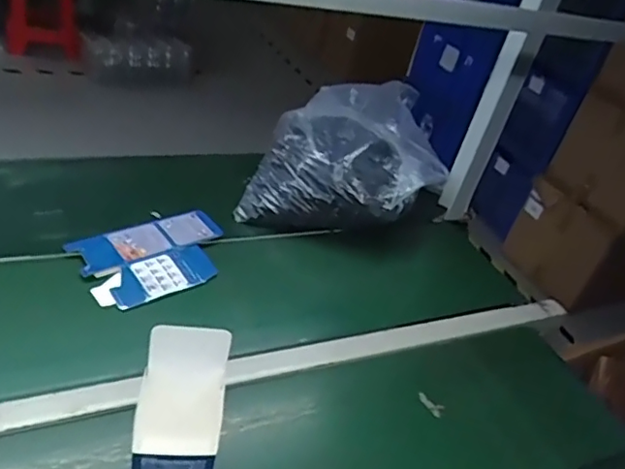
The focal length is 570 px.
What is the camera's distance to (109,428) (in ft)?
2.084

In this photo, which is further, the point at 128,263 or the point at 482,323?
the point at 482,323

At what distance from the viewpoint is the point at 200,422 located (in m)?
0.620

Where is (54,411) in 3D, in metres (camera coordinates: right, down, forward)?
(-0.291, 0.200, 0.648)

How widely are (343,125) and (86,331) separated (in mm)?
603

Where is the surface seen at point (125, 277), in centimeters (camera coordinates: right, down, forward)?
(-27.1, 6.2, 83.1)

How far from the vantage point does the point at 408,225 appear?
1124mm

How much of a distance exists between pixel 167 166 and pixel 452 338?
58.5 cm

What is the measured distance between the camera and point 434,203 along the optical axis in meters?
1.190

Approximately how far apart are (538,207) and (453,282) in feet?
4.449

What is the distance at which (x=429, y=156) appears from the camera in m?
1.099

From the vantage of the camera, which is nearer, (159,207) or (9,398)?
(9,398)

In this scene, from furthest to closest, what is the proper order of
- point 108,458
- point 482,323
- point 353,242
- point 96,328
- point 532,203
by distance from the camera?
point 532,203
point 353,242
point 482,323
point 96,328
point 108,458

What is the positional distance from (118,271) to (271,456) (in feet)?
1.121

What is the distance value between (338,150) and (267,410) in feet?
1.574

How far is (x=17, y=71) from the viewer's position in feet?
7.702

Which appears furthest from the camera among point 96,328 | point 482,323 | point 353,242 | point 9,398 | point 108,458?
point 353,242

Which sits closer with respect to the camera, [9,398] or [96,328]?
[9,398]

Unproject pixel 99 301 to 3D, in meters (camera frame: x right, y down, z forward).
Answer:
(-0.295, 0.093, 0.795)

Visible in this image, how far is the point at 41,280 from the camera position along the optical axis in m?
0.791

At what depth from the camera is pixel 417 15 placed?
54.1cm

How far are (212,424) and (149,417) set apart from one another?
0.067m

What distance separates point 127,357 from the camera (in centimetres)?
74.1
